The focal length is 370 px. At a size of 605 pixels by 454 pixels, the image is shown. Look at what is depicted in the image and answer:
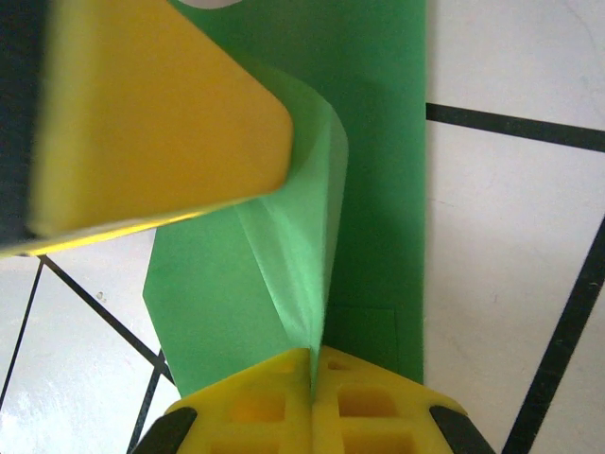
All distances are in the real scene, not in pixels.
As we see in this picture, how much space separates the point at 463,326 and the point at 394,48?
0.223 ft

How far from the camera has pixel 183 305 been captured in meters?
0.122

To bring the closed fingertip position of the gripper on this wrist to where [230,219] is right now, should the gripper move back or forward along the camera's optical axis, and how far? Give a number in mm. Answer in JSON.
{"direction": "forward", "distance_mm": 21}

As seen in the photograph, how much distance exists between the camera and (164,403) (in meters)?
0.125

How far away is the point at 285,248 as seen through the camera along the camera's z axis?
9.1cm

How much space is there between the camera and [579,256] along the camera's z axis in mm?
70

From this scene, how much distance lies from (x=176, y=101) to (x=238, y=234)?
6.5 cm

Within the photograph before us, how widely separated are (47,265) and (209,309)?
0.372 ft

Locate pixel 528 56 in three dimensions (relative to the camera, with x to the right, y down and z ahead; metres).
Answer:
(0.048, -0.037, 0.078)

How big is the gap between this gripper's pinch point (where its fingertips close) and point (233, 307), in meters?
0.031

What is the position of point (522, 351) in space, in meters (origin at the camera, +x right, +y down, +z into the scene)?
(0.043, 0.024, 0.073)

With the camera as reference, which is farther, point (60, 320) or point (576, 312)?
point (60, 320)

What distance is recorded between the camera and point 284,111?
0.066 meters

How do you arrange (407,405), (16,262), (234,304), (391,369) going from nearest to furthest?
(407,405)
(391,369)
(234,304)
(16,262)

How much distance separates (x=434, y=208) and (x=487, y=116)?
2.3 cm

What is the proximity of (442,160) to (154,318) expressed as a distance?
10.6 cm

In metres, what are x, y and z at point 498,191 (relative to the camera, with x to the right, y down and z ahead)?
(0.041, -0.008, 0.078)

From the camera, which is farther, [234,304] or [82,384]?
[82,384]

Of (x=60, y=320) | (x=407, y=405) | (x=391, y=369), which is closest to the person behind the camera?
(x=407, y=405)

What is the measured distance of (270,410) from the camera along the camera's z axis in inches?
2.82

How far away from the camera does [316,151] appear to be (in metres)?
0.077

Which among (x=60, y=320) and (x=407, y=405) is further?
(x=60, y=320)

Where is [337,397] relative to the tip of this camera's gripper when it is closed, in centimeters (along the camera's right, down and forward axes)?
(0.4, -0.4, -2.6)

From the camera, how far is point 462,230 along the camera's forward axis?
81 millimetres

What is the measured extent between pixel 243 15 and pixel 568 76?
9.7 centimetres

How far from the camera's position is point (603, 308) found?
67 millimetres

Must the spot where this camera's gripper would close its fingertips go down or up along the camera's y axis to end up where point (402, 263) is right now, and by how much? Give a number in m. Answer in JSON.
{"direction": "up", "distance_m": 0.027}
